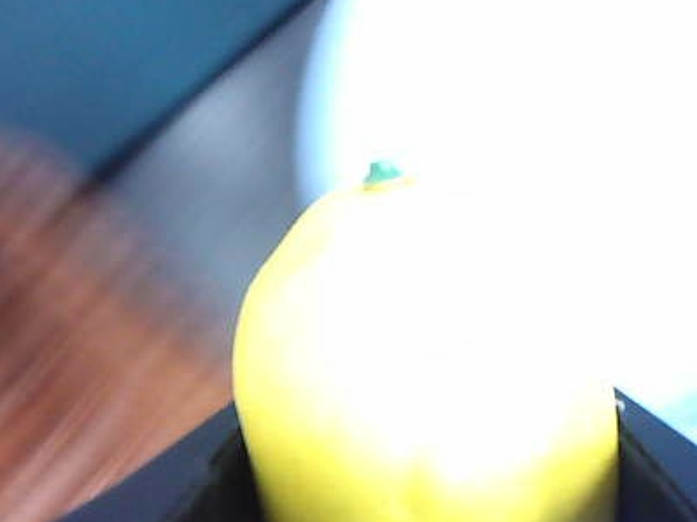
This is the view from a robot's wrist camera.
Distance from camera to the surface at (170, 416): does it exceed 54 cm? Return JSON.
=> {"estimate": false}
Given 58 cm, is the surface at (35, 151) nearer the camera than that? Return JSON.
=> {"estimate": true}
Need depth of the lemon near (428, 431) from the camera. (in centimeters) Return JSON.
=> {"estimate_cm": 9.3}
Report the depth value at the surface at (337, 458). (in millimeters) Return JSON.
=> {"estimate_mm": 98}
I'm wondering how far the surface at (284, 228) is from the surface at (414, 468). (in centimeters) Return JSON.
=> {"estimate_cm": 25.7}
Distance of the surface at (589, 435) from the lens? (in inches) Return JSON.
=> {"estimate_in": 4.0}
